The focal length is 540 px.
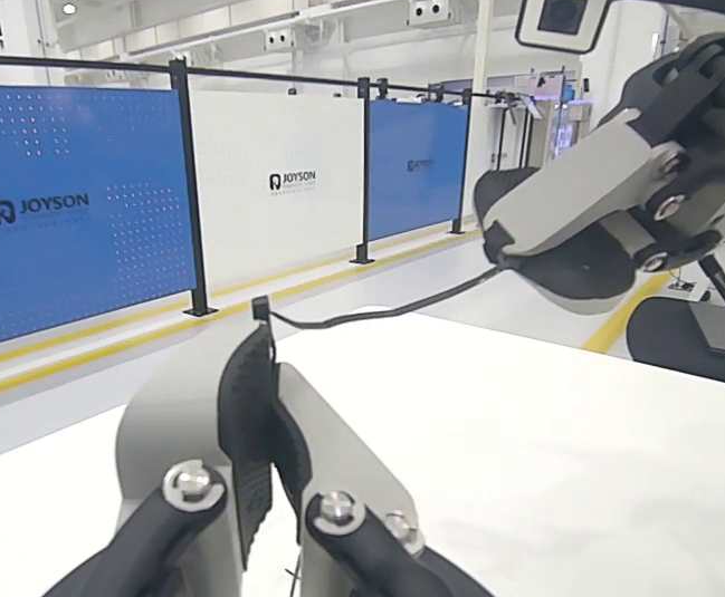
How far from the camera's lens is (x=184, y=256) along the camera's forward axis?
2.474 m

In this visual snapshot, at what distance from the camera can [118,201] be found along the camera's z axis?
2.158 metres

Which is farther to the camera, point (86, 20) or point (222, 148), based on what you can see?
point (86, 20)

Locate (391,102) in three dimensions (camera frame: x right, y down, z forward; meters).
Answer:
(0.163, -1.188, 3.483)

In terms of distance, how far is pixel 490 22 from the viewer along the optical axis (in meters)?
4.805

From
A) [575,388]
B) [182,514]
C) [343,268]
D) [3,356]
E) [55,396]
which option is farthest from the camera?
[343,268]

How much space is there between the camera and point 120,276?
2.222 meters

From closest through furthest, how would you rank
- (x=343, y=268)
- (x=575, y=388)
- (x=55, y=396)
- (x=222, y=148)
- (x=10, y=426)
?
(x=575, y=388) < (x=10, y=426) < (x=55, y=396) < (x=222, y=148) < (x=343, y=268)

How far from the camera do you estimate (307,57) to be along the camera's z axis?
233.38 inches

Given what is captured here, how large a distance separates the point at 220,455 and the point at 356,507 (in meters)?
0.028

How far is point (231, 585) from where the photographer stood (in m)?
0.090

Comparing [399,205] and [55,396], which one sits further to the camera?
[399,205]

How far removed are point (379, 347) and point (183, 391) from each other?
1.849 feet

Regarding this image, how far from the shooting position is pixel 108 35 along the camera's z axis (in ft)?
18.603

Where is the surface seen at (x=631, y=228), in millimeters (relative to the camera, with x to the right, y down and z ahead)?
(111, -28, 248)

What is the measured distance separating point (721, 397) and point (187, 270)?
2.283 m

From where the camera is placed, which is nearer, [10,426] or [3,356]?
[10,426]

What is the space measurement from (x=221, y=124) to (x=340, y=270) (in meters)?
1.167

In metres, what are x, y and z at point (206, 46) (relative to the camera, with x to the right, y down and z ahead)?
(-1.637, -2.667, 5.708)

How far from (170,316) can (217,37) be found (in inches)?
163.80

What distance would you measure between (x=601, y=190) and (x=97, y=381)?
200.6cm

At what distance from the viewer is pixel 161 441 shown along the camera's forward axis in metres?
0.096

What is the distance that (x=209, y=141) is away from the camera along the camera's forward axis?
250.4 cm
